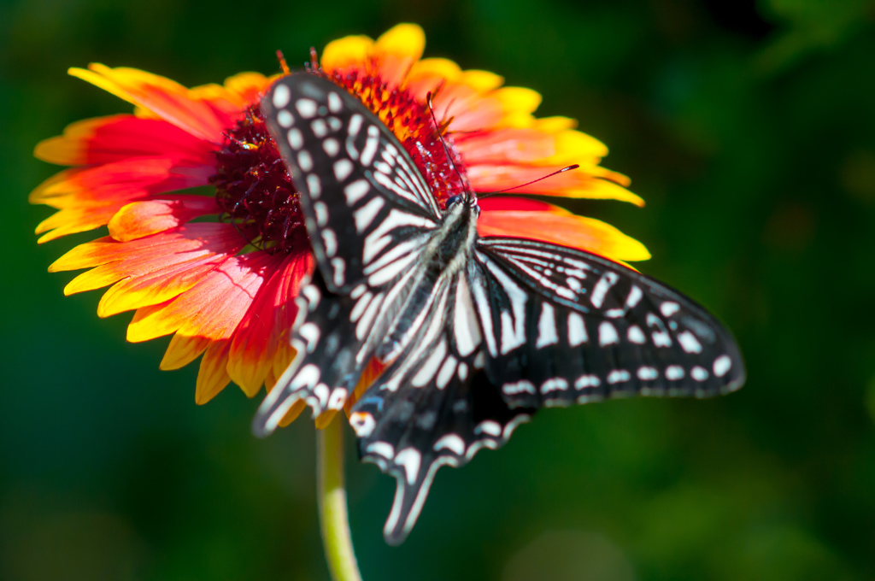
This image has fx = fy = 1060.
quick q: the red and yellow flower at (258,195) under 0.07 m from the cam? Answer yes or no.
Answer:
No.
Please compare the surface at (265,468) and the surface at (470,316) and say which is nearer to the camera.
Answer:
The surface at (470,316).
is the surface at (707,54) closer than 0.08 m to the camera
Answer yes or no.
Answer:
No.
How far off is the black and white butterfly at (457,307) from whoever took this picture? (Unit: meters)
Answer:
About 0.133 m.
how about the surface at (364,171), is it farther than 0.06 m from the camera
Answer yes or no.
Answer:
Yes.
Quick check: how far is the black and white butterfly at (457,307) from the red and yellow flower at (258,195)? (Unit: meters)
Answer:
About 0.030 m.
